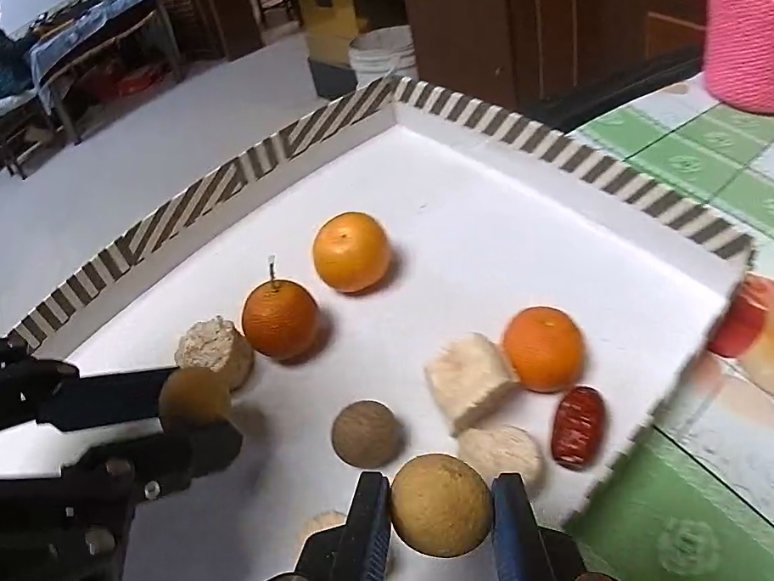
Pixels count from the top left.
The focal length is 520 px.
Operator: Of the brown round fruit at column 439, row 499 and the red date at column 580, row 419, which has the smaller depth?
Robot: The closer one is the brown round fruit.
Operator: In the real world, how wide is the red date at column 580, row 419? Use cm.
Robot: Probably around 1.7 cm.
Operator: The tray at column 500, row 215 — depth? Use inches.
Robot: Looks like 9.8 in.
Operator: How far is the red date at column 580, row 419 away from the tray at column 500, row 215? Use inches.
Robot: Roughly 4.8 in in a straight line.
